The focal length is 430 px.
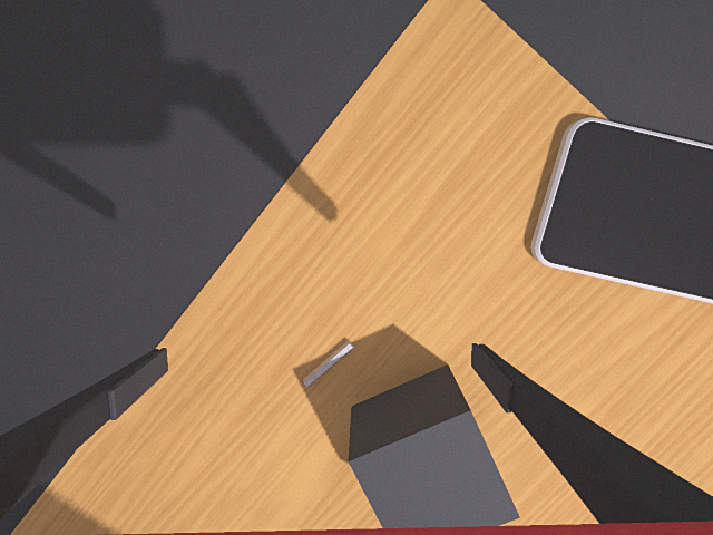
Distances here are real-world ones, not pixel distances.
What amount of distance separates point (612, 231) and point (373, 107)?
0.131 metres

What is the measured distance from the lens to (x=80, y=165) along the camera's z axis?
8.50 inches

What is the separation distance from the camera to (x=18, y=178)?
0.713 feet

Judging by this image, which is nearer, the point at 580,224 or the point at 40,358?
the point at 580,224

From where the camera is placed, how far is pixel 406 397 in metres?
0.217

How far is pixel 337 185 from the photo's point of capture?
0.215 m

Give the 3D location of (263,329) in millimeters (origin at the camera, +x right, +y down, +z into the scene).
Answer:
(-50, 33, 228)

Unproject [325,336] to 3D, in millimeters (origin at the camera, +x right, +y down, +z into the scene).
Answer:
(-16, 37, 228)

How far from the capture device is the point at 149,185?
0.217 meters

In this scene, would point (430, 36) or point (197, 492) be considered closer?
point (430, 36)

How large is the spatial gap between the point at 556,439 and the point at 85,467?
264 millimetres

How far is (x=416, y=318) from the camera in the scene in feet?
0.741

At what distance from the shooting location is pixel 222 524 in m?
0.249

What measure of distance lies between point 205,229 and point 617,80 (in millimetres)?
215

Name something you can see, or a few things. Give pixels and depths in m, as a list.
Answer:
- phone (631, 208): 0.206 m
- block (426, 458): 0.185 m

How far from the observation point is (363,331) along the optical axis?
228 mm

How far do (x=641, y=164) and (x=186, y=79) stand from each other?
22.2 centimetres
